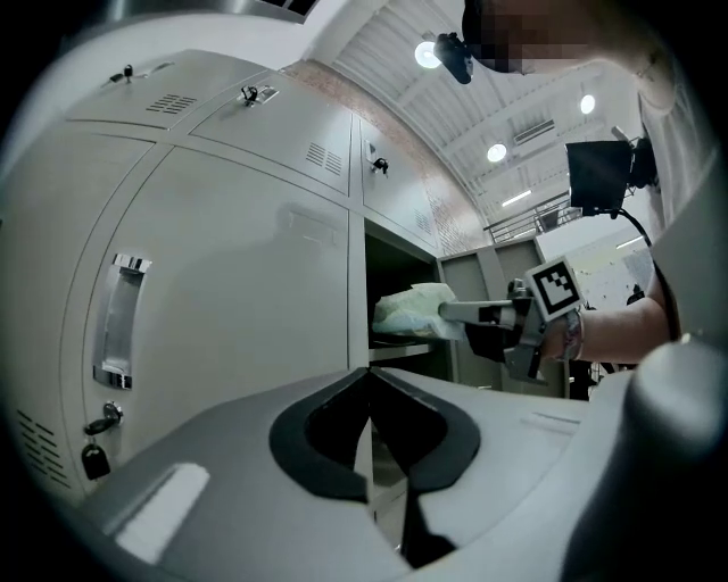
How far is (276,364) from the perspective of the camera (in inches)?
5.48

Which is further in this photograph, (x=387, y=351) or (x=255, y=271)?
(x=387, y=351)

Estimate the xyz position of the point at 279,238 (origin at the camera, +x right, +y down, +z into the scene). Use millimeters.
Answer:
(-93, -56, 173)

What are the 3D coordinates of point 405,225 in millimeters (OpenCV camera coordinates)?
(91, -141, 362)

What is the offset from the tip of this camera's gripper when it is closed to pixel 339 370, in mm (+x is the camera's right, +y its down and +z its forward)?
(-35, 35, 66)

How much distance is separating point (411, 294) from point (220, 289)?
0.257 m

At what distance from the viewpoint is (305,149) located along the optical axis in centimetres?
23.1

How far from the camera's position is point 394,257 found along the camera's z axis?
39.5 cm

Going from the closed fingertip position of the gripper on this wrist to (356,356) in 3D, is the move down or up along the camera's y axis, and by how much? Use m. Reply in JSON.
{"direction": "down", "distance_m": 0.027}

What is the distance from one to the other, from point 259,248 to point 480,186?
6.080 m

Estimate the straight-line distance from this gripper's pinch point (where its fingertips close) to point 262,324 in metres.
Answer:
0.108

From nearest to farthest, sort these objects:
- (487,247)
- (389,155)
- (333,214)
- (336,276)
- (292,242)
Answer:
(292,242), (336,276), (333,214), (487,247), (389,155)

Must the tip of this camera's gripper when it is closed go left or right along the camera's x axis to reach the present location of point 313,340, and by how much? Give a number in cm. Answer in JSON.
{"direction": "left", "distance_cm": 6.0}

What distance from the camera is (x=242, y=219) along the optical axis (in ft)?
0.491

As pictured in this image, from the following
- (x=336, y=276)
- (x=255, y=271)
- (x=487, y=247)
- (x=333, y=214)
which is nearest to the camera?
(x=255, y=271)

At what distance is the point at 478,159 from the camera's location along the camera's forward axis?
11.106 ft

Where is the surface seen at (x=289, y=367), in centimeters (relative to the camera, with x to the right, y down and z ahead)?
(-7.0, 7.4, 14.5)

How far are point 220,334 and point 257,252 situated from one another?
85mm

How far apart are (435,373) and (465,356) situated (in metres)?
0.089

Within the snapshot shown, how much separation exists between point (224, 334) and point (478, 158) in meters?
5.669

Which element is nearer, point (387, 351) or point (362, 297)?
point (362, 297)

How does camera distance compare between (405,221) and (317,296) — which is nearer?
(317,296)

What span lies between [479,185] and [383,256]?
581.3 centimetres

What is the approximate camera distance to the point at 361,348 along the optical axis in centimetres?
20.4

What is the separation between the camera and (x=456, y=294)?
1.267 feet

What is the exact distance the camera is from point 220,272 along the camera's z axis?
0.127 m

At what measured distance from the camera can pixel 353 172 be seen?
294 mm
